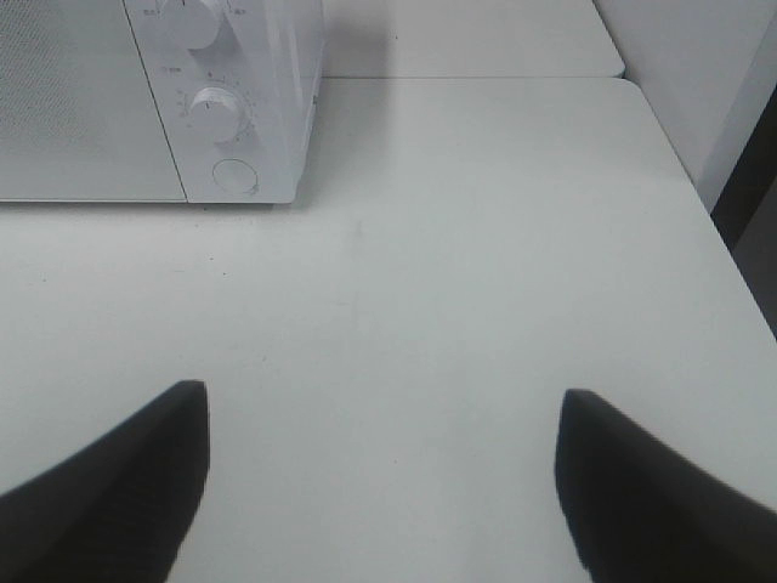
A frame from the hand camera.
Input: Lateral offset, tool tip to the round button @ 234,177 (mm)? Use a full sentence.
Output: The arm's lateral step to align the jaws with the round button @ 234,177 is 117 mm left.
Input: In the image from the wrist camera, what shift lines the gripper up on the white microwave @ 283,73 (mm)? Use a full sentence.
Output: Relative to where the gripper currently aims, the white microwave @ 283,73 lies 71 mm left and 46 mm up.
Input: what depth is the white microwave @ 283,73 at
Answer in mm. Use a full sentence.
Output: Measured from the camera, the white microwave @ 283,73 is 456 mm away.
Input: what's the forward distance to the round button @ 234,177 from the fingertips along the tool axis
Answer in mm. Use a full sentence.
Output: Looking down the gripper's axis, the fingertips are behind the round button @ 234,177 by 391 mm.
